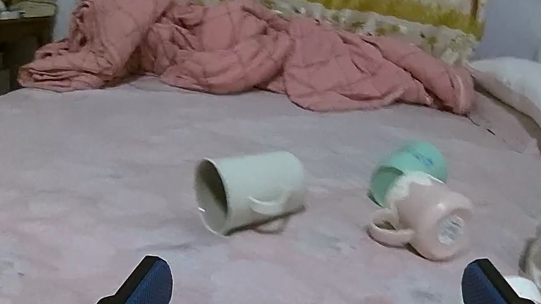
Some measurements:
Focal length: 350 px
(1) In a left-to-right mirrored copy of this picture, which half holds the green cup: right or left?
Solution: left
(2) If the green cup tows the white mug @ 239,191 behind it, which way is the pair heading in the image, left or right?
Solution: right
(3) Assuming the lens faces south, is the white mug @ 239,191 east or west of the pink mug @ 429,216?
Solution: east
